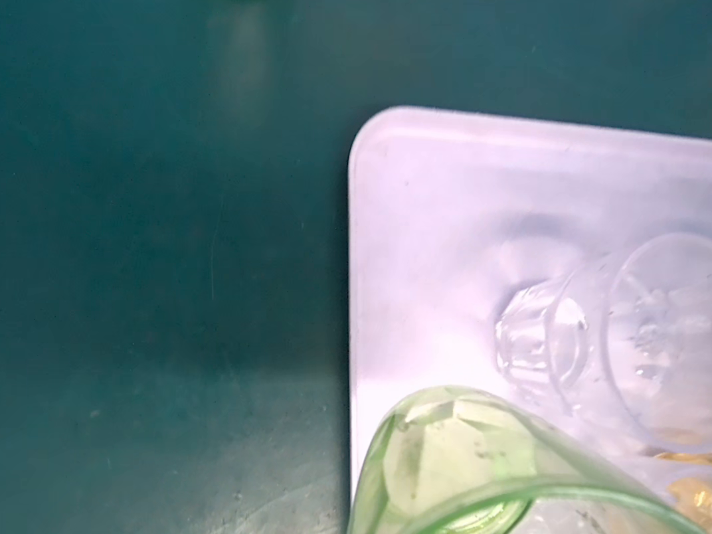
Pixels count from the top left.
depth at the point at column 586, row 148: 292mm.
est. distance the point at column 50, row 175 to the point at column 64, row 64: 53mm.
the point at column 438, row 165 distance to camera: 266mm.
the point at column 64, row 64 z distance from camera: 223mm.
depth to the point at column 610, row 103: 305mm.
